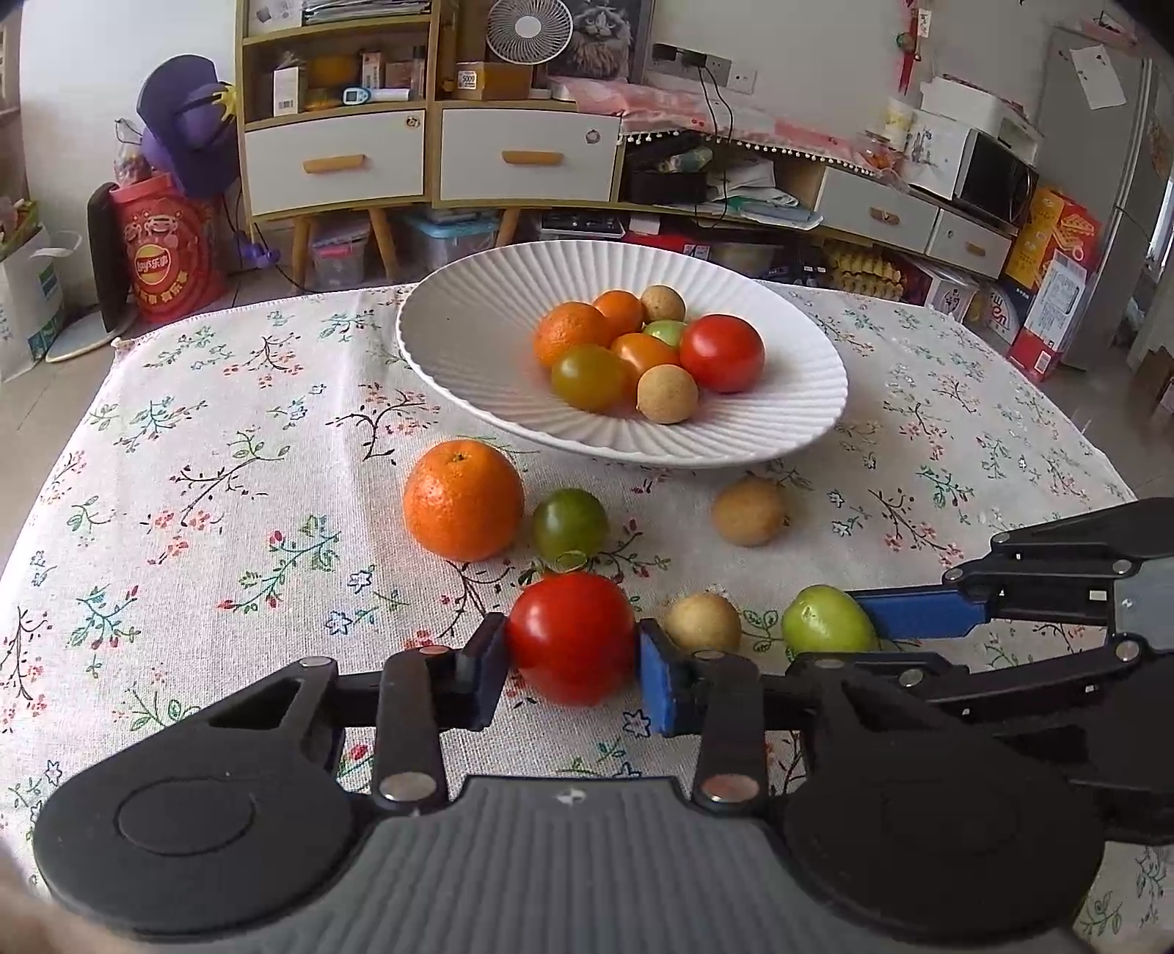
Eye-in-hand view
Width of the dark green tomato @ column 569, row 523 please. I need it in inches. 1.1 in
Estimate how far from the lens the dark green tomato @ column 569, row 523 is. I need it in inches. 7.0 in
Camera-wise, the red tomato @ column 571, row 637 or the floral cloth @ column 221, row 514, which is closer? the red tomato
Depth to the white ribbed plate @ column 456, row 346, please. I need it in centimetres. 23.0 cm
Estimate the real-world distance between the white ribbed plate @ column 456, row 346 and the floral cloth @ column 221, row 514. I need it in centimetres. 12.4 cm
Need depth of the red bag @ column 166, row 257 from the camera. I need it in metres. 0.836 m
